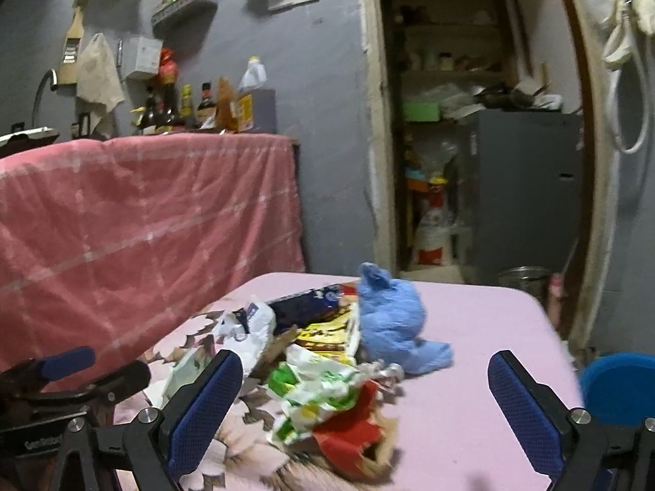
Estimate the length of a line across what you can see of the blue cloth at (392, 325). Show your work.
True span ~ 10.9 cm
Opposite edges: (359, 270), (421, 375)
Span in pixels = sqrt((421 - 359)**2 + (375 - 270)**2) = 122 px
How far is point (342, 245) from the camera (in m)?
0.885
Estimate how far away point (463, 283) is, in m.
1.491
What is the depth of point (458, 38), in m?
1.570
